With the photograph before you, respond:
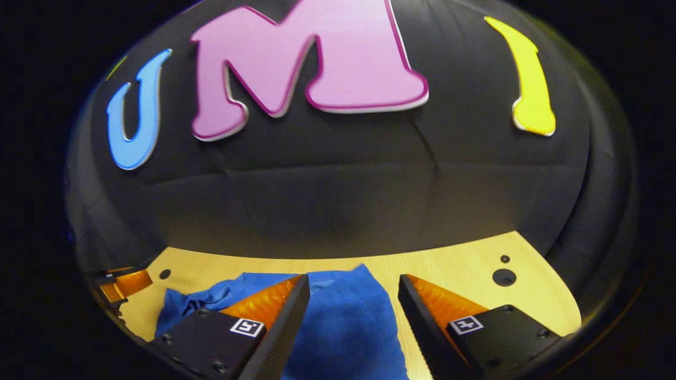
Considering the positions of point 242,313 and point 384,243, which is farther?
point 384,243

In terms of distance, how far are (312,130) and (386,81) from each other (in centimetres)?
12.4

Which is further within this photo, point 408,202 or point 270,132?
point 408,202

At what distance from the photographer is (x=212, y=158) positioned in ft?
0.894

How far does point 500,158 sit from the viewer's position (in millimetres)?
249

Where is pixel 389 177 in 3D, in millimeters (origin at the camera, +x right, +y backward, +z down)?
(77, -282, -22)

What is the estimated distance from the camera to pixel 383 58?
0.189 meters

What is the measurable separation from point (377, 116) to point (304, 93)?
3.99 inches

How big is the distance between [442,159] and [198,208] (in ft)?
1.539

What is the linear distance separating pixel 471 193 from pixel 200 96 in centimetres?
49.9

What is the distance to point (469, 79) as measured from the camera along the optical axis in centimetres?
19.0

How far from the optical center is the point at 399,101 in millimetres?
219

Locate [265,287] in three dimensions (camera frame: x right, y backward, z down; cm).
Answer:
(-14.1, -30.4, 20.6)

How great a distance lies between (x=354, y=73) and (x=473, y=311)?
0.284 m

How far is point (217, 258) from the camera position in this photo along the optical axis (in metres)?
0.411

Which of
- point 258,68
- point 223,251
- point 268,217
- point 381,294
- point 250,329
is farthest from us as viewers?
point 223,251

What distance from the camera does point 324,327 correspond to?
212 millimetres

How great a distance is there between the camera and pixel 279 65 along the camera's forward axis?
0.652 feet

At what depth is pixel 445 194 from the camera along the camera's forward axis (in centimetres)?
29.5

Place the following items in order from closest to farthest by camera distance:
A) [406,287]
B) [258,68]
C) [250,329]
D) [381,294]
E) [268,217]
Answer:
[250,329]
[406,287]
[258,68]
[381,294]
[268,217]

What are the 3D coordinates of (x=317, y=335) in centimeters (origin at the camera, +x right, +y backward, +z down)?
(-3.2, -19.8, 23.0)

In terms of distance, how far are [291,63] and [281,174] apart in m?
0.187

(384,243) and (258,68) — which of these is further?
(384,243)
